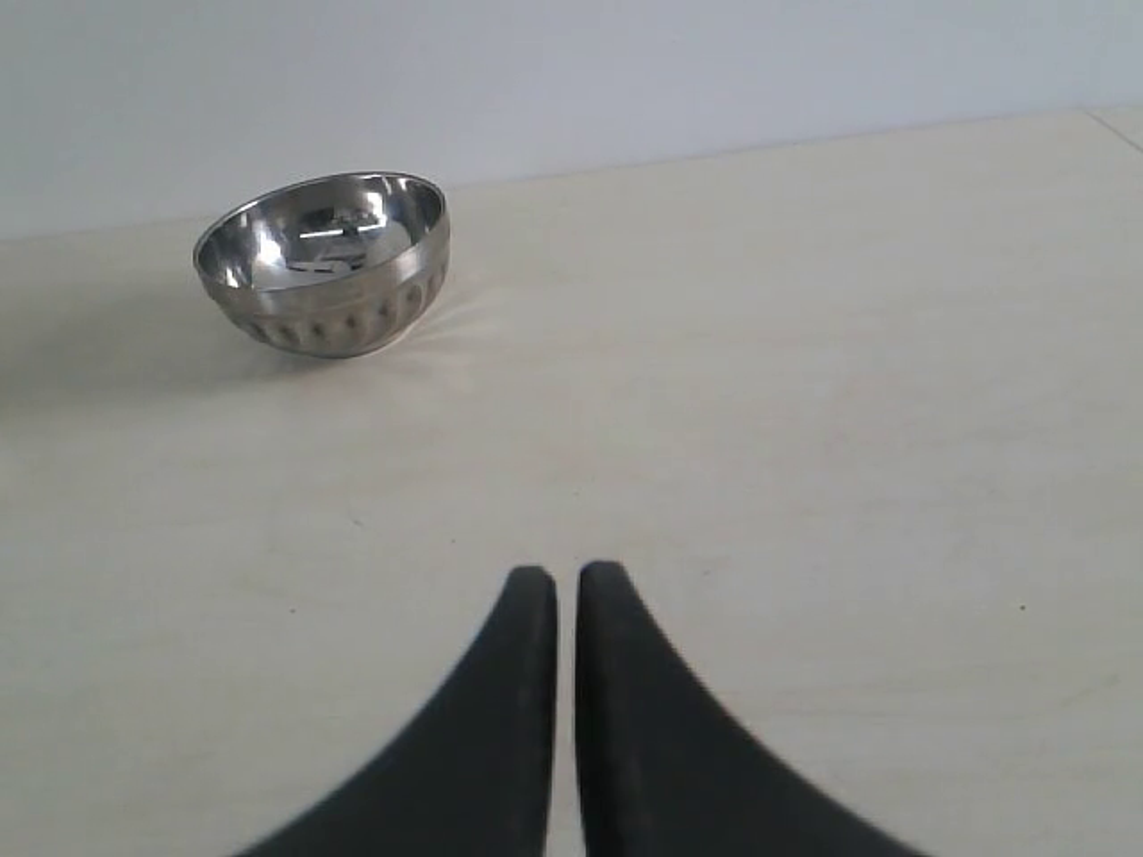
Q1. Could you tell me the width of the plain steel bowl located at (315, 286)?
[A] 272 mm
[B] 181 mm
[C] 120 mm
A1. C

